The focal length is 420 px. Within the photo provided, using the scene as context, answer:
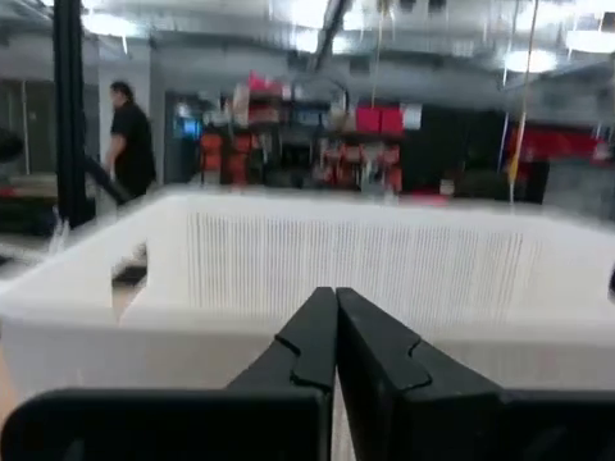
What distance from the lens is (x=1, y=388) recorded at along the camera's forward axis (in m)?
0.424

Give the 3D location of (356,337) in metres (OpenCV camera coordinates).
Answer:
(0.009, 0.020, 0.077)

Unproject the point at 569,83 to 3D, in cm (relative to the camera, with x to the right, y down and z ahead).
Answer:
(272.3, -152.8, 439.5)

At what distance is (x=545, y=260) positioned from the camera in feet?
1.302

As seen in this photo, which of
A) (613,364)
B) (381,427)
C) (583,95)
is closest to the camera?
(381,427)

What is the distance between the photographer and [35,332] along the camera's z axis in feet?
0.360

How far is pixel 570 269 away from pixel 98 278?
37.4 centimetres

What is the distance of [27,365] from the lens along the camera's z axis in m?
0.113

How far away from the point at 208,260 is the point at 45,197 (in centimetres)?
370.7

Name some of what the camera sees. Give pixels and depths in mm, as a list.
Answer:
- basket (392, 282): 412 mm

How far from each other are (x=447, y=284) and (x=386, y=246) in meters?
0.074

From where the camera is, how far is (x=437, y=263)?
16.28 inches

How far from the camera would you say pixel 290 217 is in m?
0.395

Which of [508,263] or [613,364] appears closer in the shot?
[613,364]

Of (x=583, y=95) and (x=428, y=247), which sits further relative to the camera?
(x=583, y=95)

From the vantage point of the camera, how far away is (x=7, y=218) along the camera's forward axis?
3.401m

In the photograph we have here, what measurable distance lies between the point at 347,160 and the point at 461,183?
0.958 m

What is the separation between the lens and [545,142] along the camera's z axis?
3.609 metres
